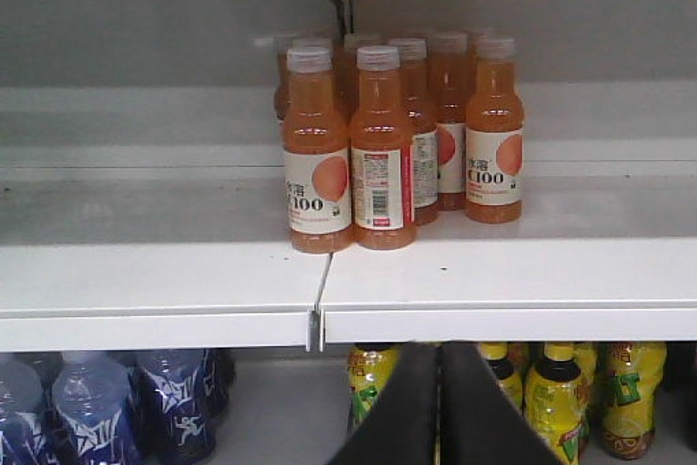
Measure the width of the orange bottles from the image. 56 millimeters, roughly.
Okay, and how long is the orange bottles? 197 millimeters, roughly.
